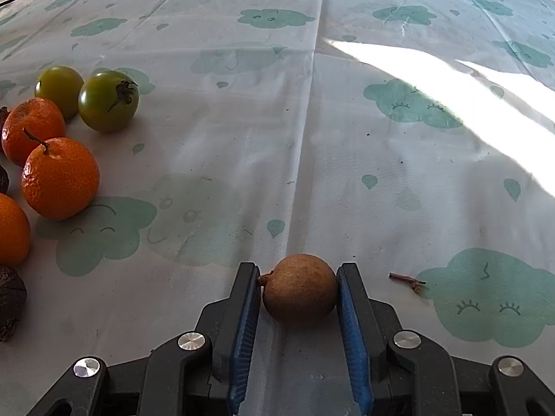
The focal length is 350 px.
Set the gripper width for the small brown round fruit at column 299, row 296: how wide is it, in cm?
About 2.5 cm across.
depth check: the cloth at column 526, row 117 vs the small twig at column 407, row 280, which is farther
The cloth is further away.
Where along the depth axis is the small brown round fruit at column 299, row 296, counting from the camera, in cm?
10.3 cm, roughly.
